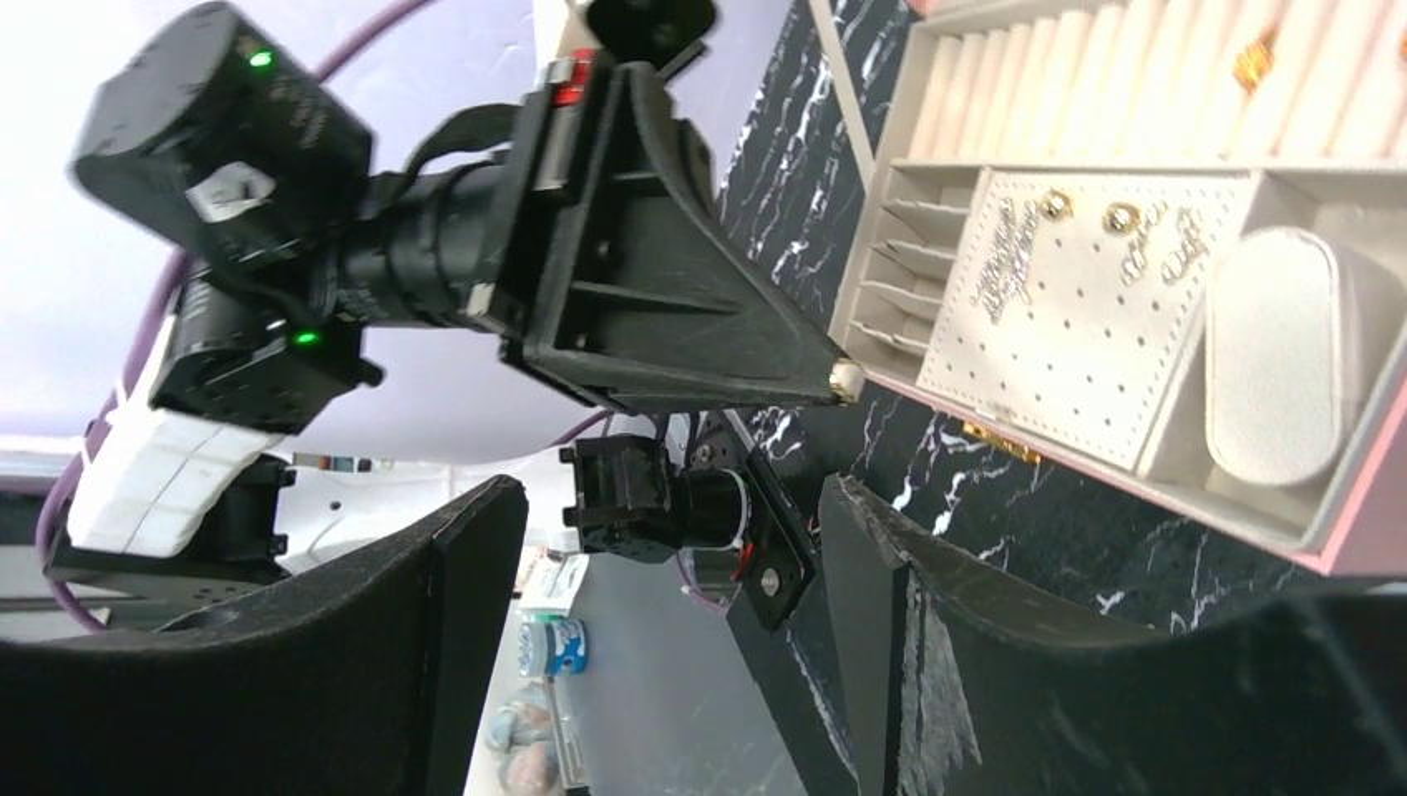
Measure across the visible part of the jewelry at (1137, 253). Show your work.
Real size ≈ 2.7 cm
Endpoints: (1127, 284), (1154, 204)
Apparent size = sqrt((1154 - 1127)^2 + (284 - 204)^2) = 84 px
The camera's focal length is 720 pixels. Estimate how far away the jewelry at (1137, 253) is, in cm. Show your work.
Distance = focal length * real size / apparent size = 720 * 2.7 / 84 = 23.1 cm
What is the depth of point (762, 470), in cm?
57.3
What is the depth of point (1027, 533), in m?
0.353
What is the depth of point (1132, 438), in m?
0.232
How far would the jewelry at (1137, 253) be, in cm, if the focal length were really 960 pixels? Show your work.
Distance = focal length * real size / apparent size = 960 * 2.7 / 84 = 30.9 cm
